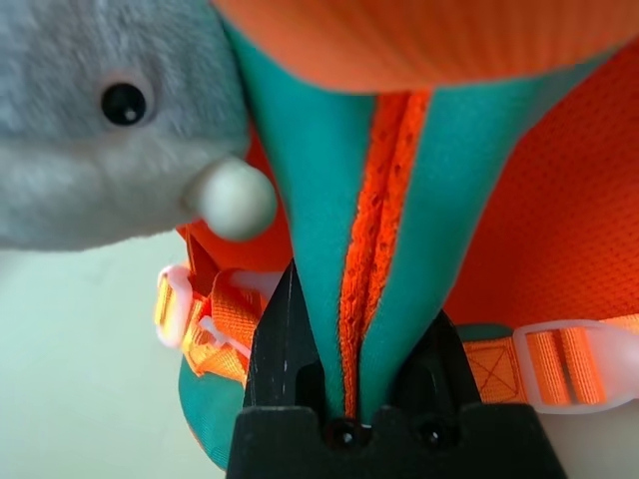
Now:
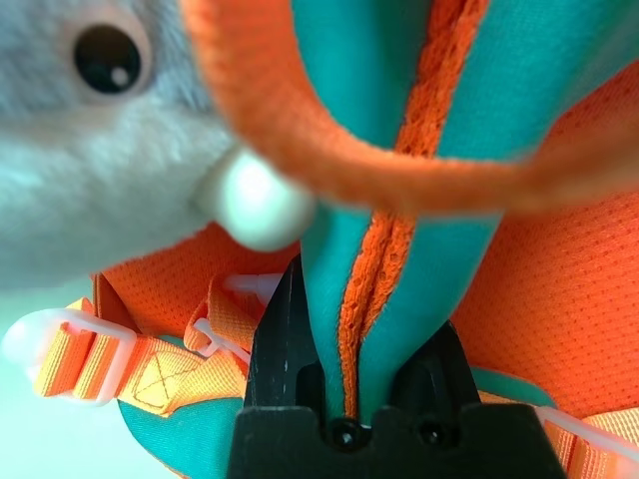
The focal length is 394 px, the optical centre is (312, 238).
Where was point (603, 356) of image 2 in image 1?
out of view
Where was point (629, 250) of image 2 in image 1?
out of view
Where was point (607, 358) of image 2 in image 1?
out of view
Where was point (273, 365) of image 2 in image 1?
on the gripper
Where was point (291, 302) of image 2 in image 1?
on the gripper
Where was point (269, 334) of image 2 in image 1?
on the gripper
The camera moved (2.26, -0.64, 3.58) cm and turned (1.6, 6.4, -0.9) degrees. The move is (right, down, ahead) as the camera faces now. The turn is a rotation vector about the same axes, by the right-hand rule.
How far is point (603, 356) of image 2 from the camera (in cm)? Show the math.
In image 1: out of view, so can't triangulate
Depth ≈ 10.2 cm
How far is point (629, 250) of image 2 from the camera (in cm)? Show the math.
In image 1: out of view, so can't triangulate
Depth ≈ 9.2 cm
